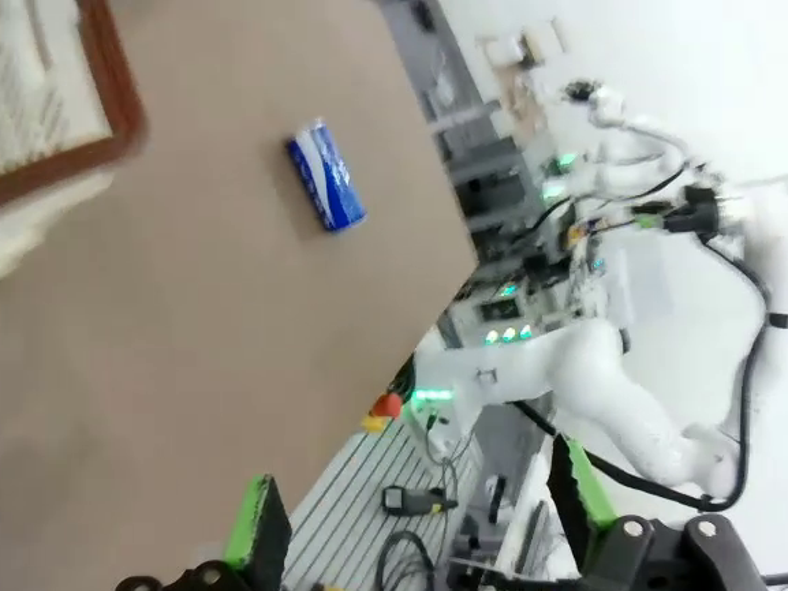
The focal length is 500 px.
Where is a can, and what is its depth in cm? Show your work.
Location: (324, 175)
Edges: (305, 187), (346, 168)
Apparent size = sqrt((346 - 305)^2 + (187 - 168)^2) = 45 px
True size ≈ 5.4 cm
Distance = focal length * true size / apparent size = 500 * 5.4 / 45 = 60.0 cm
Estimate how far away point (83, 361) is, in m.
0.328
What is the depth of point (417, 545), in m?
0.912
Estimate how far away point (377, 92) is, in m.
0.775
